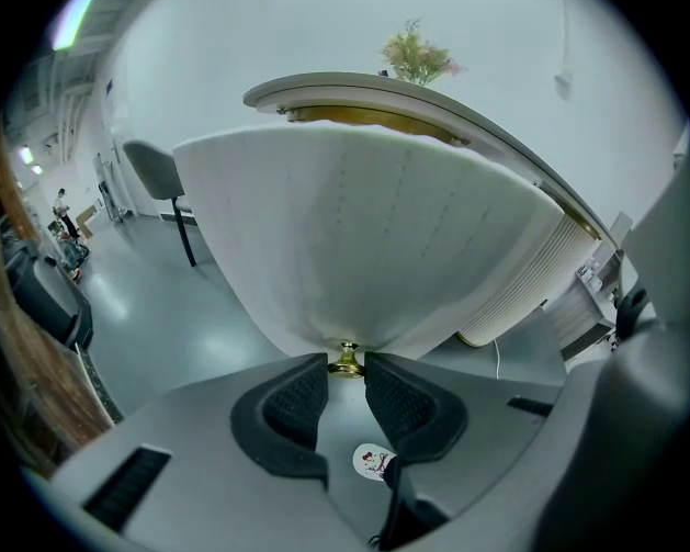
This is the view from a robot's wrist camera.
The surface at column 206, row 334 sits 25 inches from the camera.
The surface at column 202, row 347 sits 23 inches from the camera.
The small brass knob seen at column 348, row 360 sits 4 inches from the camera.
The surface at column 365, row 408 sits 20 inches from the camera.
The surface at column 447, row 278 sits 3 inches from the camera.
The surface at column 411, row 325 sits 4 inches from the camera.
